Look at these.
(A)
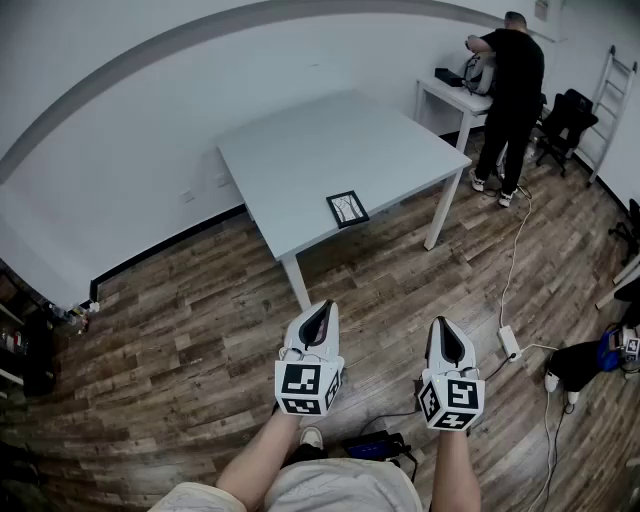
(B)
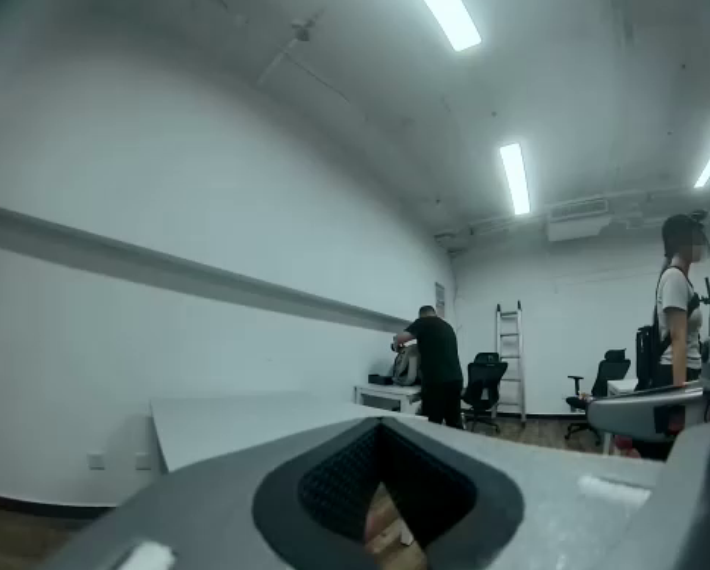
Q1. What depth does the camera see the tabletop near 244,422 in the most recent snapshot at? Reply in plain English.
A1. Seen from the camera, the tabletop near 244,422 in the most recent snapshot lies at a depth of 0.74 m.

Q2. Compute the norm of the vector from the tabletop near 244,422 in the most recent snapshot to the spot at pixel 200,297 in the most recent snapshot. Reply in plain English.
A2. The distance separating the tabletop near 244,422 in the most recent snapshot and the spot at pixel 200,297 in the most recent snapshot is roughly 0.76 m.

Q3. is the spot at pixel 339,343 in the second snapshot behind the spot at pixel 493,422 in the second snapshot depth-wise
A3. no

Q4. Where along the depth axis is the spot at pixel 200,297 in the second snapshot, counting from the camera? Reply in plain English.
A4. The spot at pixel 200,297 in the second snapshot is at a depth of 1.15 m.

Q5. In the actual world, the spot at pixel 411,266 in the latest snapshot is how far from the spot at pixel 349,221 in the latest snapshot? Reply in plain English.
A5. As the crow flies, the spot at pixel 411,266 in the latest snapshot to the spot at pixel 349,221 in the latest snapshot is 1.10 m.

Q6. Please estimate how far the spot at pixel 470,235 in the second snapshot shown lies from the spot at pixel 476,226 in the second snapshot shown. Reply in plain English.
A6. The real-world distance between the spot at pixel 470,235 in the second snapshot shown and the spot at pixel 476,226 in the second snapshot shown is approximately 0.24 m.

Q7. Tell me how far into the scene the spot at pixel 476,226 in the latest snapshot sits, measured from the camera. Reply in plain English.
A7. Looking through the camera, the spot at pixel 476,226 in the latest snapshot is about 3.04 m away.

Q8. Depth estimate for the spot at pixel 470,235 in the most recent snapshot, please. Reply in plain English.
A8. Relative to the camera, the spot at pixel 470,235 in the most recent snapshot sits at a depth of 3.26 m.

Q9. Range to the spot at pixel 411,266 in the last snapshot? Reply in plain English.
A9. The spot at pixel 411,266 in the last snapshot is at a depth of 2.72 m.

